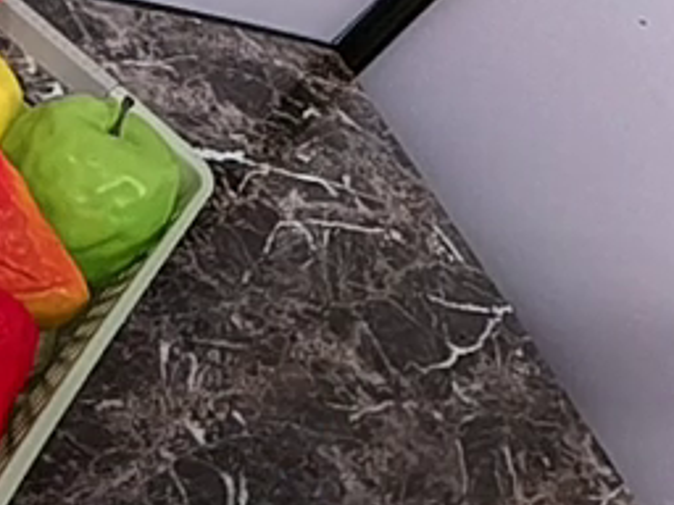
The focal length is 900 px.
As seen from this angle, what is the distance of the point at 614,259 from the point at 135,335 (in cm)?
47.7

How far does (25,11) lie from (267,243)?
22.5cm

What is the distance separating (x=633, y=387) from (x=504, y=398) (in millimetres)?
178

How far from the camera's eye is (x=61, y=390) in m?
0.27

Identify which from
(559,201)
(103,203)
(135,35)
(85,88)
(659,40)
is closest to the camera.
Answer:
(103,203)

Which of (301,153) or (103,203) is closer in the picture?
(103,203)

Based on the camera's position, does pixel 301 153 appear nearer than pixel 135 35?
No

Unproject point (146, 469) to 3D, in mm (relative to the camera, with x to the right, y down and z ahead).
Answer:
(-85, 92, 382)

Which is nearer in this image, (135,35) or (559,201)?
(135,35)

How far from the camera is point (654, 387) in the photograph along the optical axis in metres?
0.74

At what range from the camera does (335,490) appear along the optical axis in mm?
457

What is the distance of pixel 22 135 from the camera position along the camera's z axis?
1.116ft

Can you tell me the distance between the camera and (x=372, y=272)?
0.62m

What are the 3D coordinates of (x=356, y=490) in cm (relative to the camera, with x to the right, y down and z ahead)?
(1.0, 12.5, 46.7)

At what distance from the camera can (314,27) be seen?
33.92 inches

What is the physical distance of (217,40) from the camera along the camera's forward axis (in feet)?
2.26

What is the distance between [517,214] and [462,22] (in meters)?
0.20

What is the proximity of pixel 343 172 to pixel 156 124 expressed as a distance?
11.98 inches

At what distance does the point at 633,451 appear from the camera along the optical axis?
0.75 meters

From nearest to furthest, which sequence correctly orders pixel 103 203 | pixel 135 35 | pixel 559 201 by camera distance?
pixel 103 203
pixel 135 35
pixel 559 201

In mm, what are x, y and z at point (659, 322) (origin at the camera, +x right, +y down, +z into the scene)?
(276, 56, 740)

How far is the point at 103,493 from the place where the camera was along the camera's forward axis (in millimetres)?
359

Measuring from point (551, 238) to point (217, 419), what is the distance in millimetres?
456
